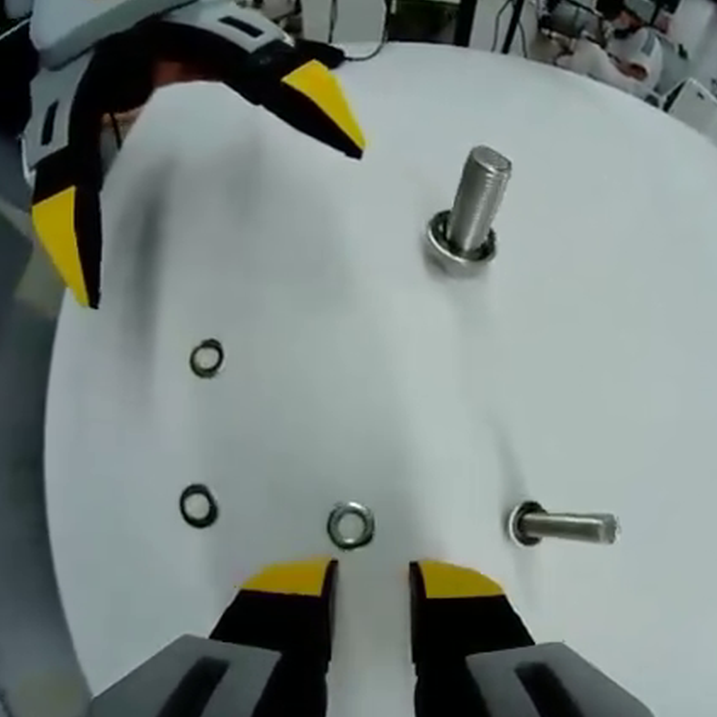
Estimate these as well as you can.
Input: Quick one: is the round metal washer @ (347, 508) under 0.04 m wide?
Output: Yes
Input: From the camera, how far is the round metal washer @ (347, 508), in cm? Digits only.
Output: 13.9
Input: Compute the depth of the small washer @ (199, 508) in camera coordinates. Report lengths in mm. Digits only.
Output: 139
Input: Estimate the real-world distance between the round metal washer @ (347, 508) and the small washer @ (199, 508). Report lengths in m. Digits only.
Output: 0.063
